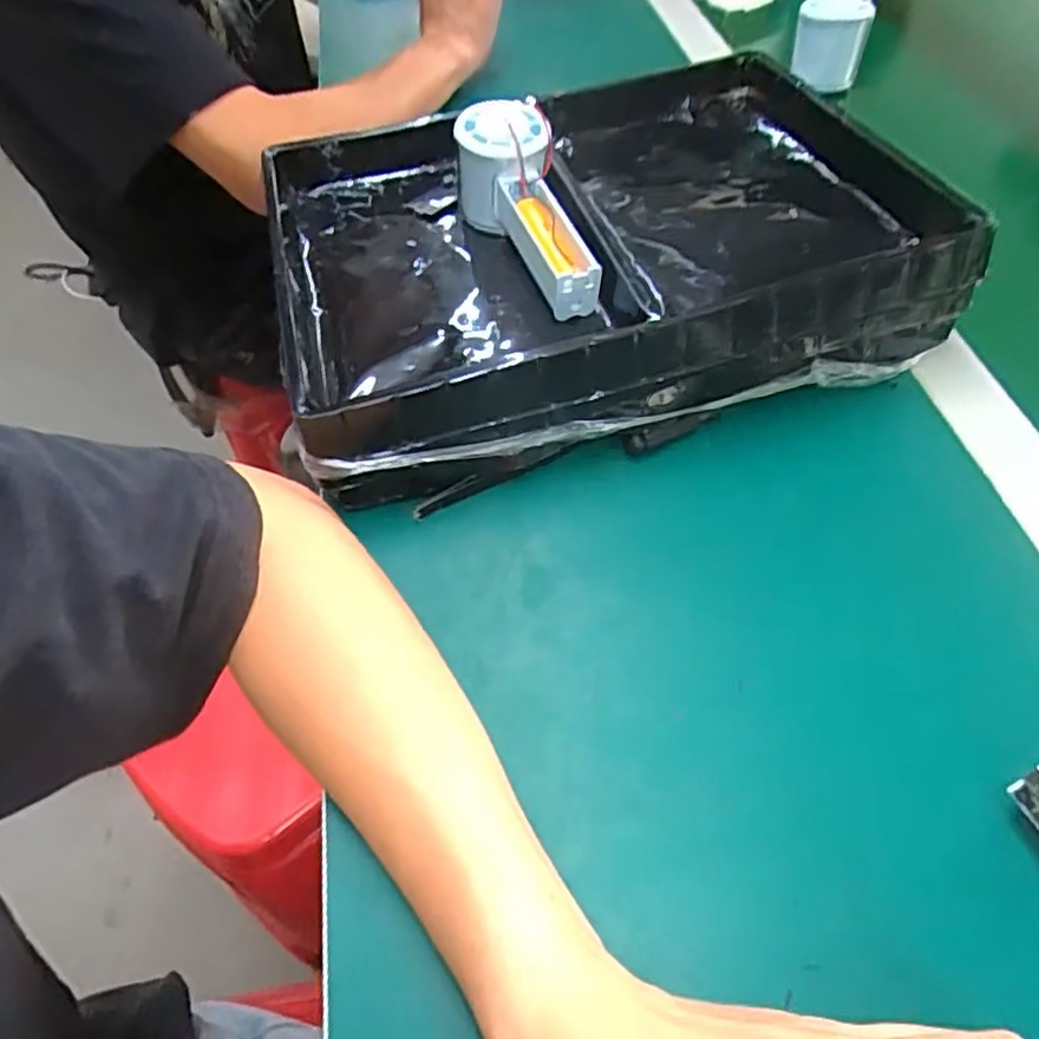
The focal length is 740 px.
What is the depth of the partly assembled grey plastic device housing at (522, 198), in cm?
43.5
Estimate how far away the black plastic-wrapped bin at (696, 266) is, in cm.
46.6
